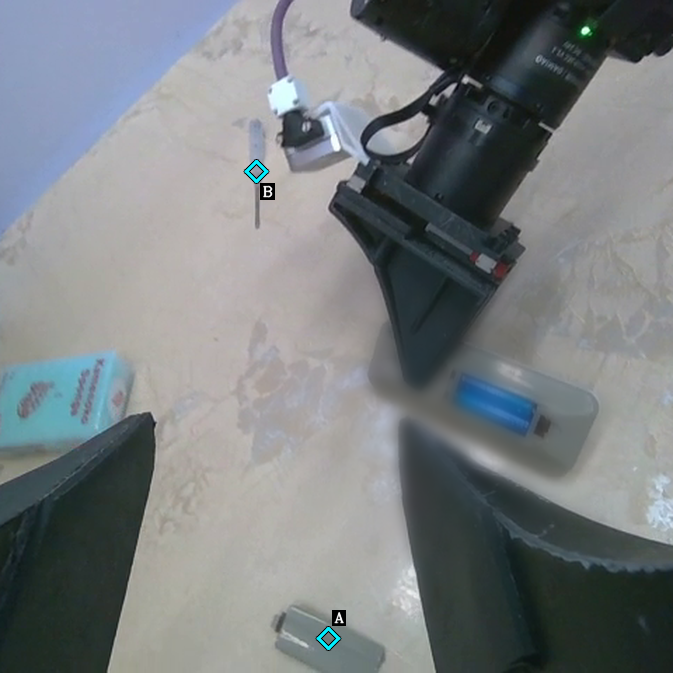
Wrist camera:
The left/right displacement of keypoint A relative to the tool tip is two centimetres right.
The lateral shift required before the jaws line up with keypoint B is four centimetres left.
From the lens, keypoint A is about thirty centimetres away.
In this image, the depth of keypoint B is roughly fifty-three centimetres.
